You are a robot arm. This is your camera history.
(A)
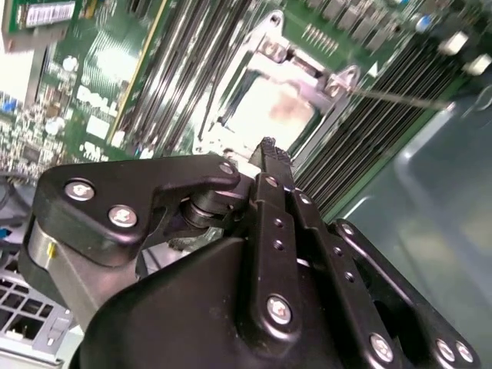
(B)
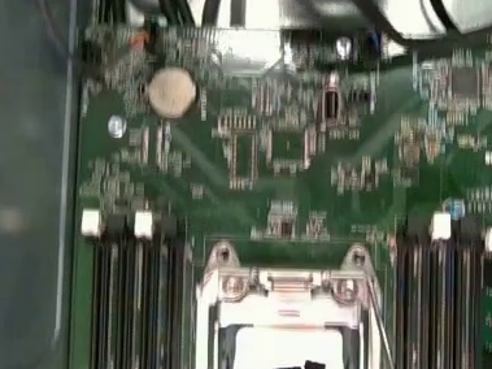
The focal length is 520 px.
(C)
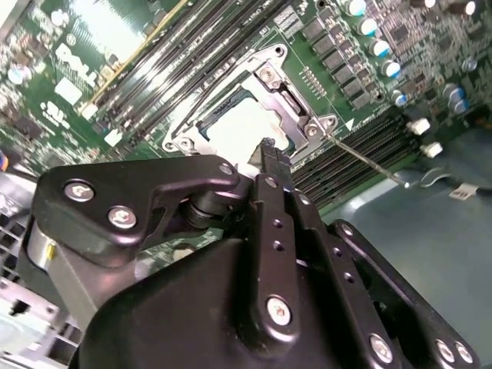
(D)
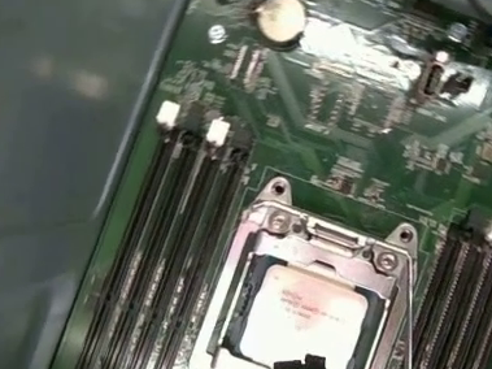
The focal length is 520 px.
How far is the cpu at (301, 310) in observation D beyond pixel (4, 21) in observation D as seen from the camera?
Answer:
9.4 centimetres.
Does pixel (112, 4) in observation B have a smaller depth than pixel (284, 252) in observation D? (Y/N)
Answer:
N.
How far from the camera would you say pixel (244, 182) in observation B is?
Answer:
21.6 centimetres.
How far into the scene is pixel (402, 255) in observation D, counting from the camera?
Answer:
20.6 centimetres.
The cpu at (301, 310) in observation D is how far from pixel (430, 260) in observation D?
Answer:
5.7 centimetres.
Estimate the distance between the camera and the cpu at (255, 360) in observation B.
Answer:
20.4 centimetres.
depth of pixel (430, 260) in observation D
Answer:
20.8 centimetres.
